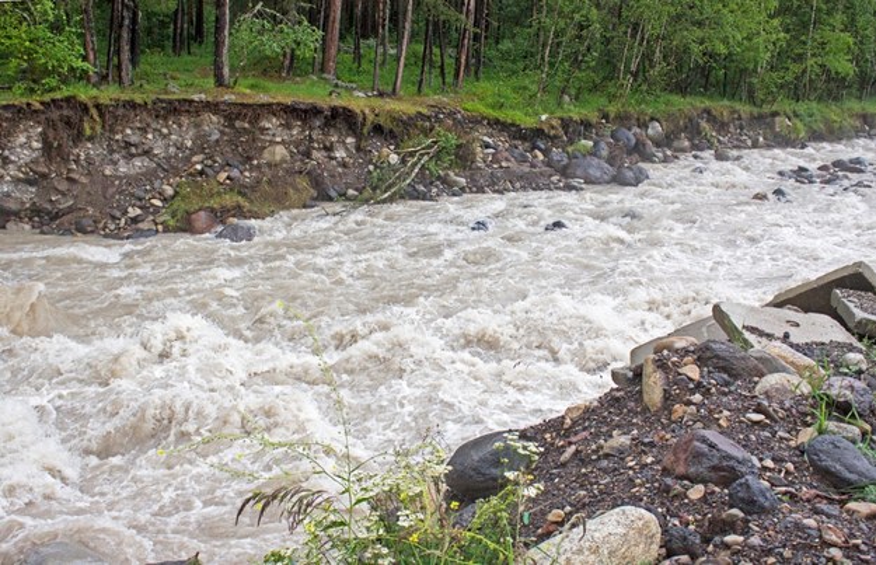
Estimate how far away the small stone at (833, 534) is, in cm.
338.5
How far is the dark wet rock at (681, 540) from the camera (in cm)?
353.9
